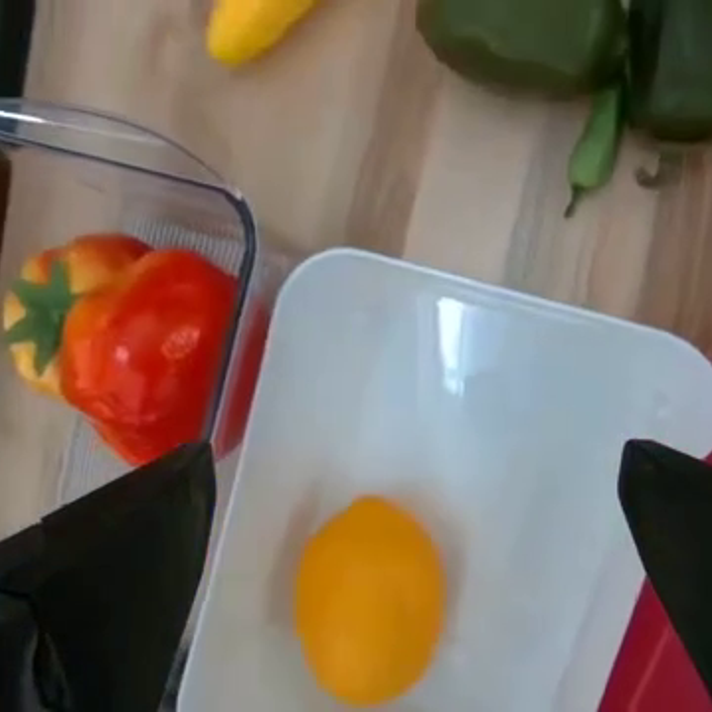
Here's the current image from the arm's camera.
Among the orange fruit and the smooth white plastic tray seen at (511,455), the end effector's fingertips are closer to the orange fruit.
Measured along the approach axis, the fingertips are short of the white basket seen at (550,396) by 14.2 centimeters.
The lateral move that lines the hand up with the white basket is 6.7 centimeters to the right.
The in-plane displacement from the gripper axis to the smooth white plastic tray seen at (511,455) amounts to 5.3 centimeters to the right and 7.1 centimeters down.
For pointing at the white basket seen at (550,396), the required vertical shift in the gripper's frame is down.
